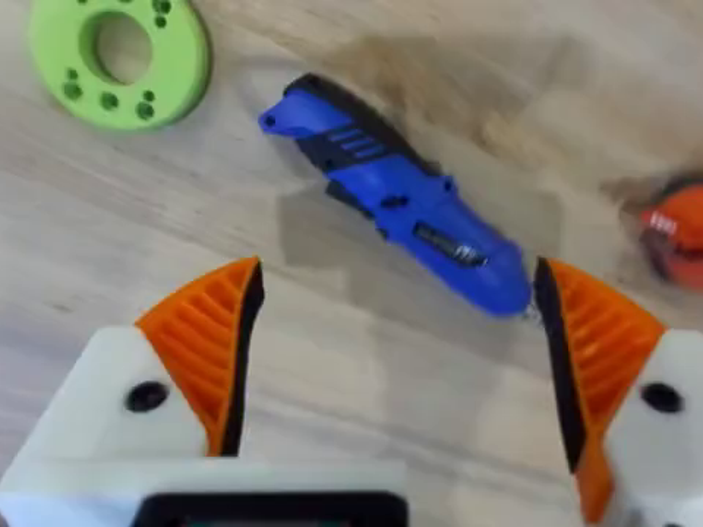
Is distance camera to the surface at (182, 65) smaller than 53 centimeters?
Yes
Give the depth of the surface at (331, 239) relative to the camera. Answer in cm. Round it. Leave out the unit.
36
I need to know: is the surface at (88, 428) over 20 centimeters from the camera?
No
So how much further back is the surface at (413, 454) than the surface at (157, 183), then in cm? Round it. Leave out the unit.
7
